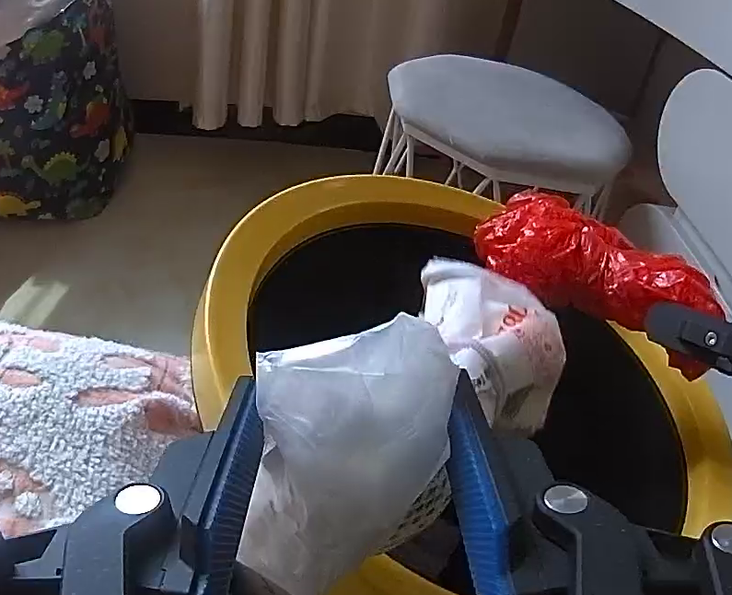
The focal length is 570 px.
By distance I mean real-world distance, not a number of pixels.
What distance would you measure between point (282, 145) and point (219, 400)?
1285 mm

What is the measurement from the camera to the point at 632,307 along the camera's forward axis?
233 mm

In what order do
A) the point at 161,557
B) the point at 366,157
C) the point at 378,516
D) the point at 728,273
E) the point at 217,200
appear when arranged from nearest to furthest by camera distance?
the point at 161,557, the point at 378,516, the point at 728,273, the point at 217,200, the point at 366,157

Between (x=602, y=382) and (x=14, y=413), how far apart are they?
0.32 metres

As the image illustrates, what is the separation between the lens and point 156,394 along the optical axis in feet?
0.88

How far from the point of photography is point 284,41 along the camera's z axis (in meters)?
1.09

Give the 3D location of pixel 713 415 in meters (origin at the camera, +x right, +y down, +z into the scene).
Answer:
(0.188, 0.067, 0.261)

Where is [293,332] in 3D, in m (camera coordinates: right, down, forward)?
(-0.034, 0.017, 0.268)

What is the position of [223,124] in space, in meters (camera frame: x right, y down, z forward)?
(-0.344, -0.415, 1.295)

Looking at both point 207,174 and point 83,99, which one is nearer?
point 83,99

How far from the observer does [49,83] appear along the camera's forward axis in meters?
0.84

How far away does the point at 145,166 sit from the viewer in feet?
4.06

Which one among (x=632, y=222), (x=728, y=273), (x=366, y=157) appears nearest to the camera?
(x=728, y=273)

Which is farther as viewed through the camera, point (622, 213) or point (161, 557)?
point (622, 213)

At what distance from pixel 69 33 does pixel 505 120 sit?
0.76 metres

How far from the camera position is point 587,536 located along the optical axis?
7.0 centimetres

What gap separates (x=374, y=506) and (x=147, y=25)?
130.4cm

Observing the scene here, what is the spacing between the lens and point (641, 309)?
0.753 ft

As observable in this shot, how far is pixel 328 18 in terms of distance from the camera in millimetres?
1091

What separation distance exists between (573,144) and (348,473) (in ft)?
2.13

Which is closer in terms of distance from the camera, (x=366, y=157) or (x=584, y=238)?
(x=584, y=238)

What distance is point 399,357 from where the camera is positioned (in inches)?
4.61

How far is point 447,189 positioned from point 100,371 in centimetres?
22.4
